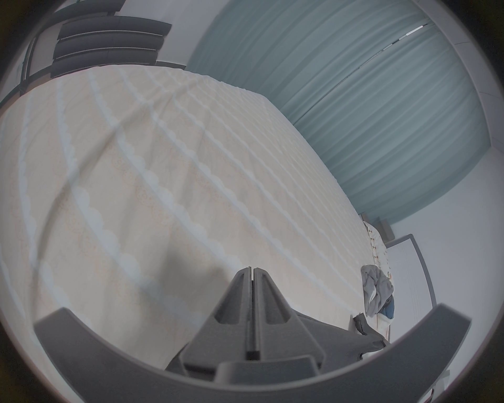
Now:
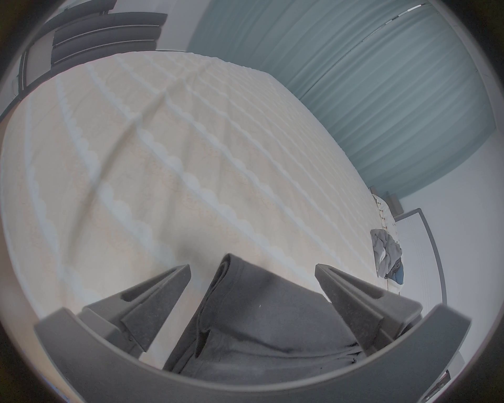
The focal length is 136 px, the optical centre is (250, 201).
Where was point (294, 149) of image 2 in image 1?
[282, 191]
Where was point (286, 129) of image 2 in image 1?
[275, 164]
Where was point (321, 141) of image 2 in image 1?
[314, 172]
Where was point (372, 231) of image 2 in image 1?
[362, 269]
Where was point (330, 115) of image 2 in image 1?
[325, 140]
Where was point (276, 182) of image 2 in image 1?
[249, 248]
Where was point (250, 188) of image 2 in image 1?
[210, 266]
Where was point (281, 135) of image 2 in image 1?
[267, 174]
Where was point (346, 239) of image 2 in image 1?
[333, 292]
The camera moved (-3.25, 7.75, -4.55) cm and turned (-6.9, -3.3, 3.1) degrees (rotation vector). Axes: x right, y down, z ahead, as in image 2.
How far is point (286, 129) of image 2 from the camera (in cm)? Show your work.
Same point in image 1: (275, 164)
Lens distortion: too large to triangulate
Estimated depth ≈ 38.7 cm
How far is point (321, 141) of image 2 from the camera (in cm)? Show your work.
Same point in image 1: (314, 172)
Lens distortion: too large to triangulate
Estimated depth ≈ 61.0 cm
